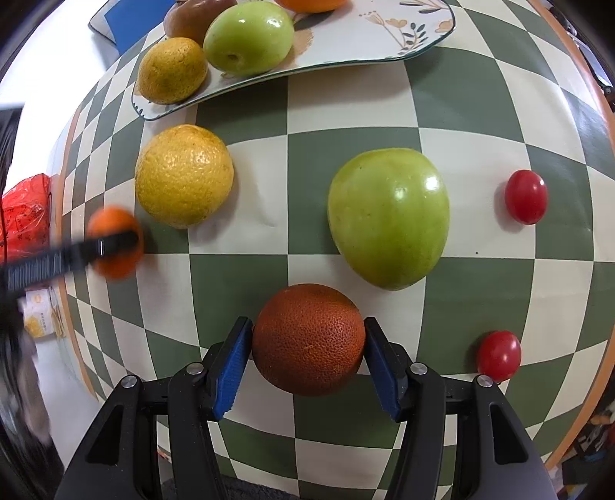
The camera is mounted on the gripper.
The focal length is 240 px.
Query: If the image is rotated 180 degrees, which side of the green apple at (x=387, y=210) does the yellow fruit at (x=184, y=172) end up on: right or left?
Result: right
Query: In a selfie-style mirrored version of this photo, is the yellow fruit at (x=184, y=172) on the left side?
Result: no
Query: A scan reads the image's pixels row by row starting from the bottom. Which does it reach first, the green apple or the brown fruit at (x=308, y=339)?
Result: the brown fruit
